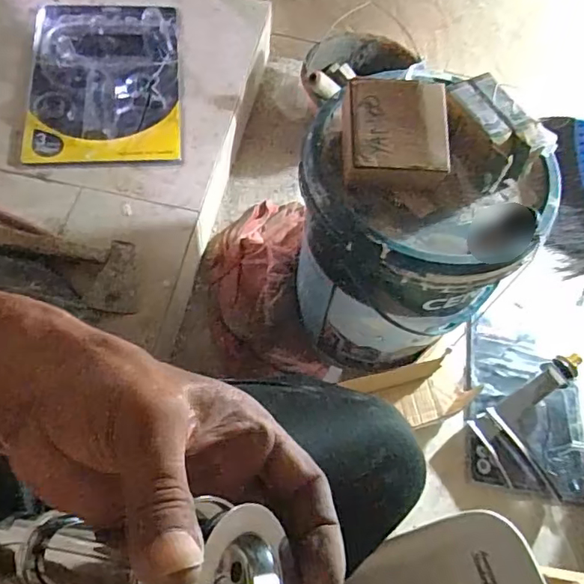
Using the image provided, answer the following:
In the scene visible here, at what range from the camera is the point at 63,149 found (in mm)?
916

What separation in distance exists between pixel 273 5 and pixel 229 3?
123 mm

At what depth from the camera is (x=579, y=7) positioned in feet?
3.520

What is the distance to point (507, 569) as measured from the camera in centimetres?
44.4

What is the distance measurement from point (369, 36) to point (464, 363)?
67.3cm

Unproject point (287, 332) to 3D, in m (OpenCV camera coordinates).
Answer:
(-0.007, 0.067, 0.917)

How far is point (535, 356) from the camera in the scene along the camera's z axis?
950 mm

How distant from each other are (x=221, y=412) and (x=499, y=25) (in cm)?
117.5

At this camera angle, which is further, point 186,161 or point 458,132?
point 186,161

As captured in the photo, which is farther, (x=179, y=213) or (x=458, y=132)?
(x=179, y=213)

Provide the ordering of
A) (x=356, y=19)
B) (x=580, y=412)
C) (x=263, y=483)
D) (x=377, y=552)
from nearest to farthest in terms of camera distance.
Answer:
(x=263, y=483)
(x=377, y=552)
(x=580, y=412)
(x=356, y=19)

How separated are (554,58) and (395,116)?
76.0 cm

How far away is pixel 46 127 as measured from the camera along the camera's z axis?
92.9 centimetres

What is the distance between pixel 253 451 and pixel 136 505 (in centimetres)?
6.5

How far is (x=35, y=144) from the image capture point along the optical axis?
915 mm

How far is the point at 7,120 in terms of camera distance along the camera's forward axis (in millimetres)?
942

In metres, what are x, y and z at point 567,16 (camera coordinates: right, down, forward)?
(0.550, -0.549, 1.091)

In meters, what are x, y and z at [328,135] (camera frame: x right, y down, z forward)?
(0.046, -0.200, 0.699)

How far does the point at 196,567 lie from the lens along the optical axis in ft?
0.569

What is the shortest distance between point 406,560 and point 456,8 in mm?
1067

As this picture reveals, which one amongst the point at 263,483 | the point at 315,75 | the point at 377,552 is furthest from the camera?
the point at 315,75

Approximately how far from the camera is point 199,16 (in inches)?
43.35

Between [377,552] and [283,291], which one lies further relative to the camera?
[283,291]
